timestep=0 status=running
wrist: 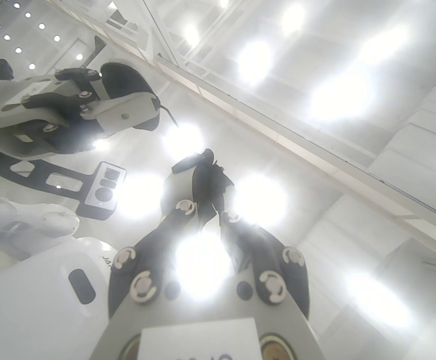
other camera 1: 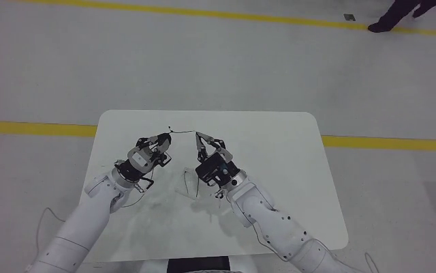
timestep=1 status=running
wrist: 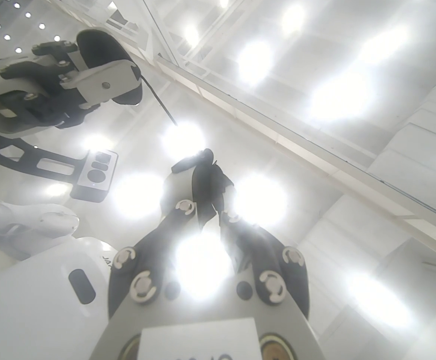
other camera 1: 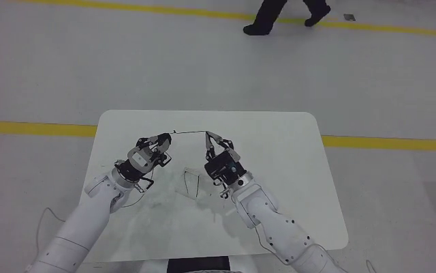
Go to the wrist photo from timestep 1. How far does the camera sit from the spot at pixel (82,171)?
about 0.6ft
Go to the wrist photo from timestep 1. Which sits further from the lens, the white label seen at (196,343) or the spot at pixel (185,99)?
the spot at pixel (185,99)
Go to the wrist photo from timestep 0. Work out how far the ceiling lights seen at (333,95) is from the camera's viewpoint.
about 14.1ft
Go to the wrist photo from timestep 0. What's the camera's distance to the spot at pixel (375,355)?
about 13.3ft
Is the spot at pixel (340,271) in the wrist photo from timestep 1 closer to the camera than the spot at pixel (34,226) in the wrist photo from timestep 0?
no
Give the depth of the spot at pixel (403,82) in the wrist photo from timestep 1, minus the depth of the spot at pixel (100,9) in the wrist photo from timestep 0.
-2.5ft
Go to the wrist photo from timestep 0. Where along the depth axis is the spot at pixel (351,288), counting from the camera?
about 16.6ft
